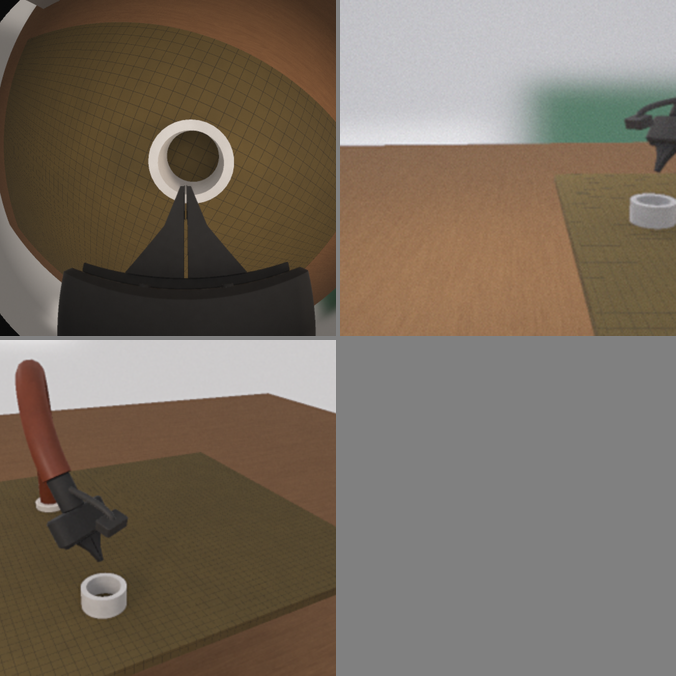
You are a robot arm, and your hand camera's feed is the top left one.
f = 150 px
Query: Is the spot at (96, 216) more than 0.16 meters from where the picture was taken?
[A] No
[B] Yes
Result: [B] Yes
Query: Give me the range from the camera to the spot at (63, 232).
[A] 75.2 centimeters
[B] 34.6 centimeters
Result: [B] 34.6 centimeters
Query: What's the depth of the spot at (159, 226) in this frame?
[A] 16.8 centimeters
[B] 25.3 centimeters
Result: [B] 25.3 centimeters
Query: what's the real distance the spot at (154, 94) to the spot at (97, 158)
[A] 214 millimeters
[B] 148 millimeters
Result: [B] 148 millimeters
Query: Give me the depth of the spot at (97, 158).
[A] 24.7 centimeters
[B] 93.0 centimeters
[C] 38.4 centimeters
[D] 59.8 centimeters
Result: [A] 24.7 centimeters
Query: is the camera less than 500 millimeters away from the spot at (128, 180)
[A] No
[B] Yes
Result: [B] Yes
